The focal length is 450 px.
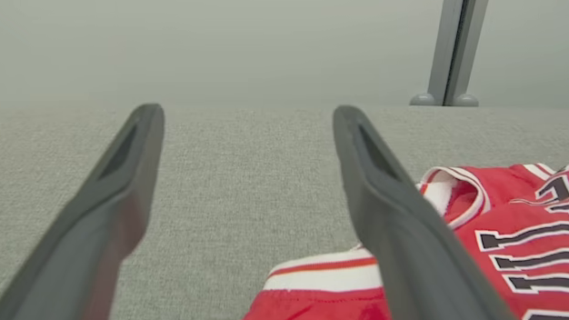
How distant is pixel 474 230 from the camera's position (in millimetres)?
263

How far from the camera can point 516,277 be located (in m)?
0.231

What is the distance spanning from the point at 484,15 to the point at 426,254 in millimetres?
724

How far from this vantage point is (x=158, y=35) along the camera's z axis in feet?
2.346

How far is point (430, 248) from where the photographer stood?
7.4 cm

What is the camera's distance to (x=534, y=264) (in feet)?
0.778

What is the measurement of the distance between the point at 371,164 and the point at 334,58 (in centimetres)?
66.9

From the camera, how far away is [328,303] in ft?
0.716

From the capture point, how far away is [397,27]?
27.53 inches

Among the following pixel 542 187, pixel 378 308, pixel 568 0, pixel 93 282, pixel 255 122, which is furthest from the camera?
pixel 568 0

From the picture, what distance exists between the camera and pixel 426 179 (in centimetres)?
32.4

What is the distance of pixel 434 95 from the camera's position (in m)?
0.773

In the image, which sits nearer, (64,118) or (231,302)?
(231,302)

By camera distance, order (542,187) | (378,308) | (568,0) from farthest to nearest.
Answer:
(568,0)
(542,187)
(378,308)

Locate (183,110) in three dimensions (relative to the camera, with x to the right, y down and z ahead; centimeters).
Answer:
(-10.4, -5.2, 45.6)

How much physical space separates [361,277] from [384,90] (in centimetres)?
58.1

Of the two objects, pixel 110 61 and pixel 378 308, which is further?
pixel 110 61

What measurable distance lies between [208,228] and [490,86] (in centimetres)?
63.4

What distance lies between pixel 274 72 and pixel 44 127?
0.405 meters

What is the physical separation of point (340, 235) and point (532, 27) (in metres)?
0.598

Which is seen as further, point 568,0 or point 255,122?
point 568,0

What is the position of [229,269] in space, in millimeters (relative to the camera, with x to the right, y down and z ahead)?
(-32, 62, 270)

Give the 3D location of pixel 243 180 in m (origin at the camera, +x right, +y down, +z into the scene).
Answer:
(-0.031, 0.014, 0.342)
